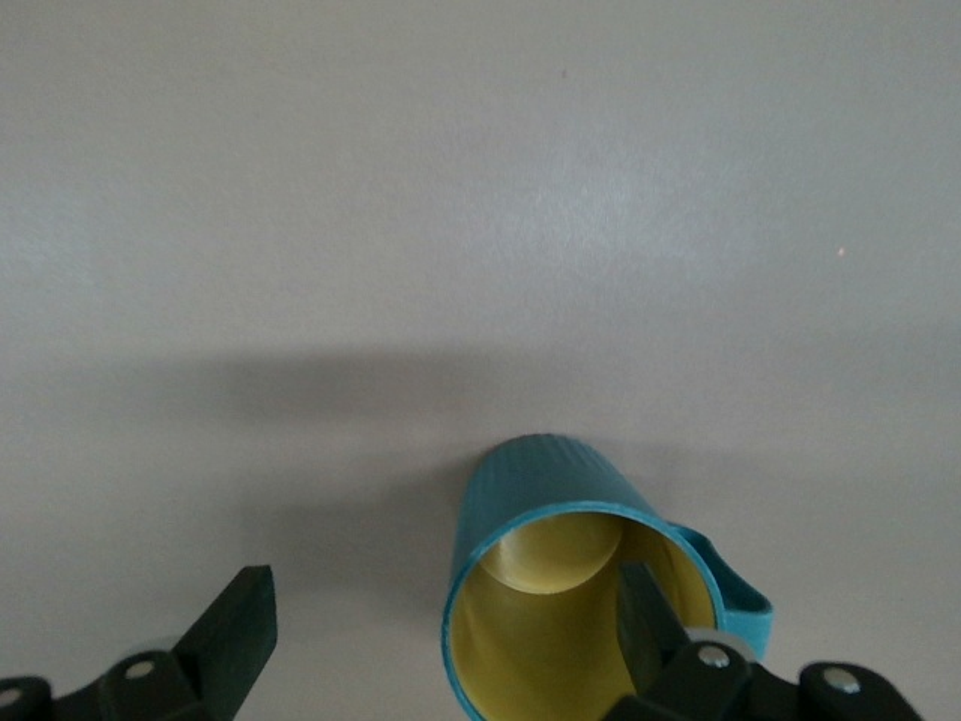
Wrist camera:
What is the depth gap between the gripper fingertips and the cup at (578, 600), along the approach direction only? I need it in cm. Around 7.3 centimeters to go.
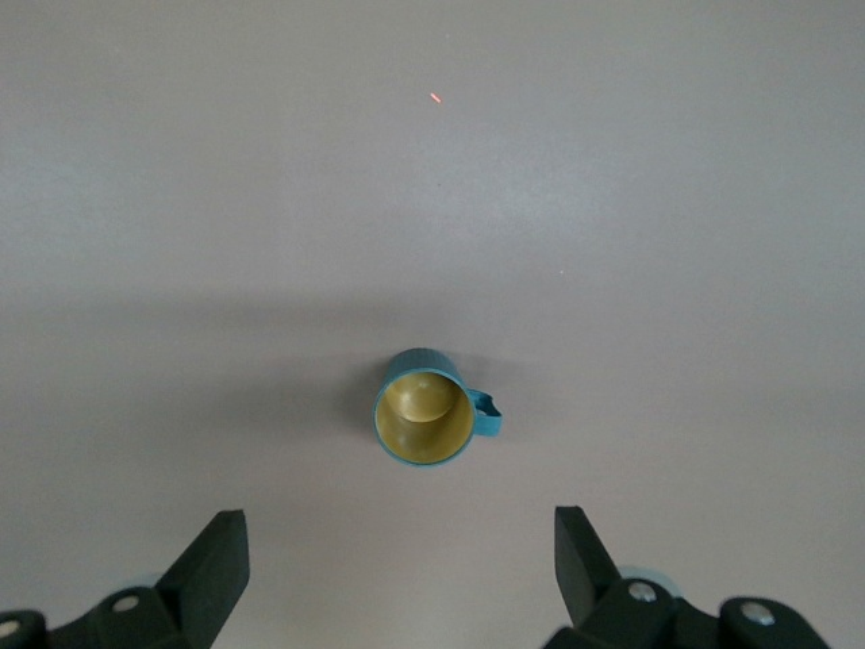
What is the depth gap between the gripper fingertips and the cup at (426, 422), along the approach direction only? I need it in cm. Around 33.1 centimeters to go.
